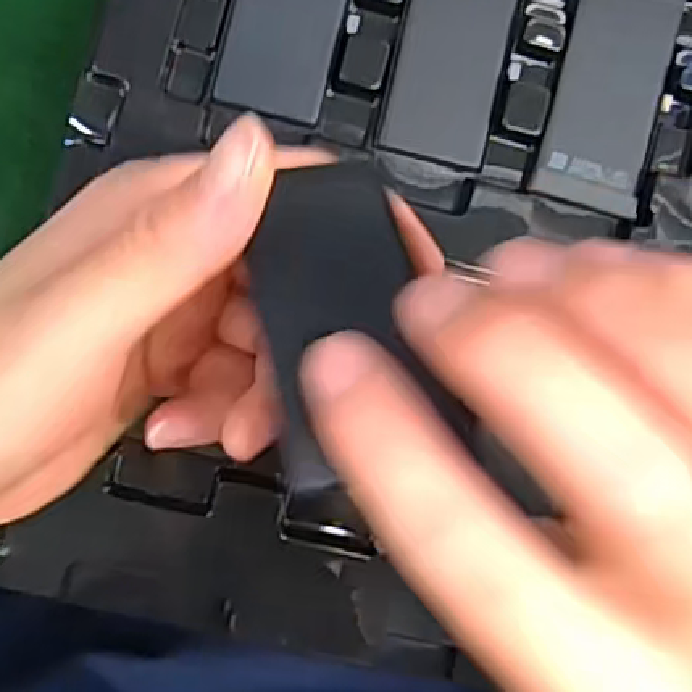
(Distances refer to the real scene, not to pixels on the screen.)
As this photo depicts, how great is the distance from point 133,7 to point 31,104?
6.8 centimetres

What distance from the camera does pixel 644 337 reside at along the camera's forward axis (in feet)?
0.50

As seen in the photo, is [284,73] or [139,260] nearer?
[139,260]

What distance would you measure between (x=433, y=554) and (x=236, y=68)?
180 mm

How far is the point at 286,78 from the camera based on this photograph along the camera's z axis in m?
0.28

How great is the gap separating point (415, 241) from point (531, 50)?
4.94 inches

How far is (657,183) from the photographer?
0.30 m

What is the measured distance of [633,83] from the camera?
29.9 cm

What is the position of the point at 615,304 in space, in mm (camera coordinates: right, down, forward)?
(45, -8, 154)

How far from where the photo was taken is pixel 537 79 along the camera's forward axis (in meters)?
0.29

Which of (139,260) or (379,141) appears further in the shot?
(379,141)

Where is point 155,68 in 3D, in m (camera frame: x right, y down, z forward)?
(-0.060, -0.087, 0.275)

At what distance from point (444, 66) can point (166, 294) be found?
154 mm

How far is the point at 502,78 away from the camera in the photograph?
29.3 centimetres

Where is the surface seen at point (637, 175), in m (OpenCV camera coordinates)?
(0.097, -0.058, 0.301)

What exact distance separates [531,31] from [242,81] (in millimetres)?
97

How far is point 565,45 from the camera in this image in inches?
11.55

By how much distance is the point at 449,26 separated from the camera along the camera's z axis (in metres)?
0.29

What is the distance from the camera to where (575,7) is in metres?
0.29

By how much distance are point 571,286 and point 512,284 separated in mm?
10
